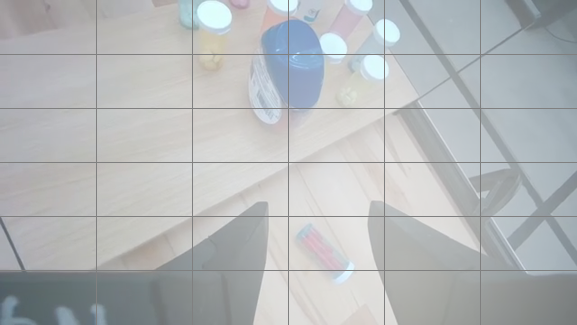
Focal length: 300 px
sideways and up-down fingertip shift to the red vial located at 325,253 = 0.021 metres right, 0.133 metres down.
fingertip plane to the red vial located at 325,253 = 0.149 metres.
